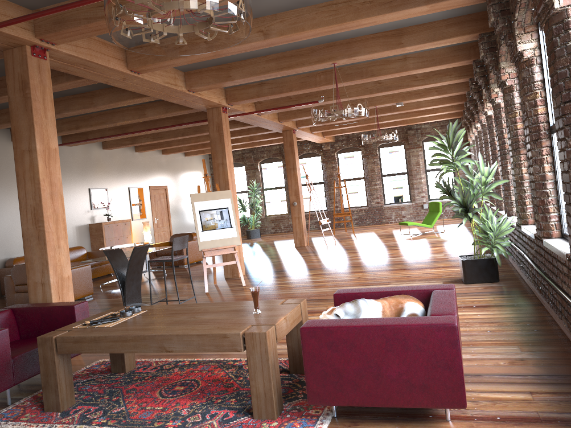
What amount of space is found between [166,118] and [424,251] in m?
6.12

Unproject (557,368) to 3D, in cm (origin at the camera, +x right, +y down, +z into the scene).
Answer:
(183, 104, 345)

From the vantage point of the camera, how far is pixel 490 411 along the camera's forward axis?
2.95 meters

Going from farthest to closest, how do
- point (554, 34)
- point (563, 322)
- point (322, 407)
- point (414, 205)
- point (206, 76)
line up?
1. point (414, 205)
2. point (206, 76)
3. point (563, 322)
4. point (554, 34)
5. point (322, 407)

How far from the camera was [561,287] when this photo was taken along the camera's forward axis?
4.19m

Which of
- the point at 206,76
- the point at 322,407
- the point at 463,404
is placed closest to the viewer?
the point at 463,404

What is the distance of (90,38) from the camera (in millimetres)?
5518

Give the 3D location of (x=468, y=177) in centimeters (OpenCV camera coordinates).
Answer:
(225, -45, 617)

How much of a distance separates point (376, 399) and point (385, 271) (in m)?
5.34

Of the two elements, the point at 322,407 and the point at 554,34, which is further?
the point at 554,34

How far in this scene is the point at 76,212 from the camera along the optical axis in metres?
12.1

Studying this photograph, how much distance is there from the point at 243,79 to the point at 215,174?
2.26 metres

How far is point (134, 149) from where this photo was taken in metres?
14.6

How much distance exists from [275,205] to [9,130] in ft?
32.8

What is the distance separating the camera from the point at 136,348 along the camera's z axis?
336 centimetres

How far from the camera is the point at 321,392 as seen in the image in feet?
9.51

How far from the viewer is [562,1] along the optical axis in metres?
3.28

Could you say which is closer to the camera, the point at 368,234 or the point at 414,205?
the point at 368,234

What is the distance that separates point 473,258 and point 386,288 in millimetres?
3113

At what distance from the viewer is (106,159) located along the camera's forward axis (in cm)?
1337

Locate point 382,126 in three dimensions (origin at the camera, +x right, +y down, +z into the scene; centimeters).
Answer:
(296, -267, 1531)

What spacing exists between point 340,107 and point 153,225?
10.0m
